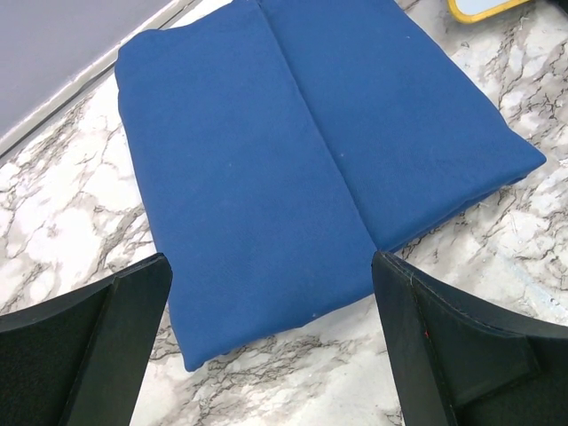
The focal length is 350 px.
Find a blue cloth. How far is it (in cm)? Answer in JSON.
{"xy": [306, 135], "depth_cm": 26.2}
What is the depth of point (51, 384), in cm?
7.3
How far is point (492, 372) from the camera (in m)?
0.065
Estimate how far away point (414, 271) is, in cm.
11.7
